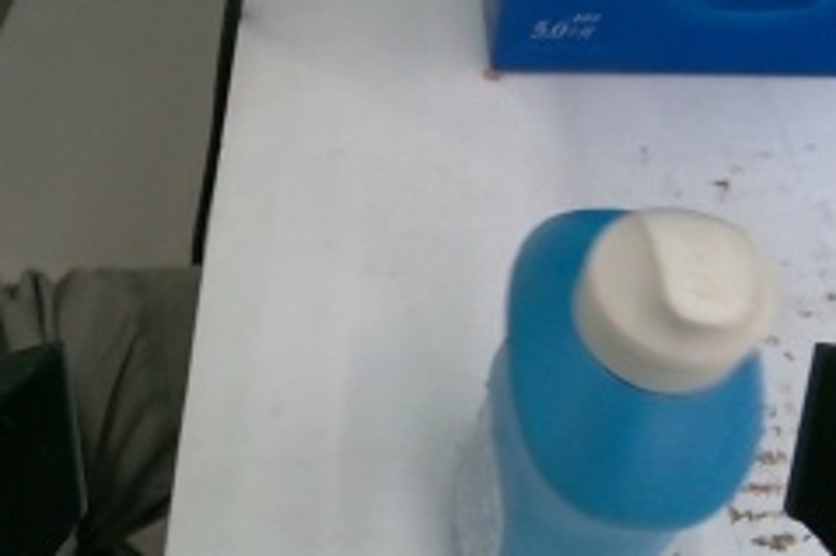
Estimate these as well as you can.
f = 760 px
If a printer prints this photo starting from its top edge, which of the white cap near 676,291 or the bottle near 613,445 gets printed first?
the white cap
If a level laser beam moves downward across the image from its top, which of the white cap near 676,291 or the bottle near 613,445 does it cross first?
the white cap
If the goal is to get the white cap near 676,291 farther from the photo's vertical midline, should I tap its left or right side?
left
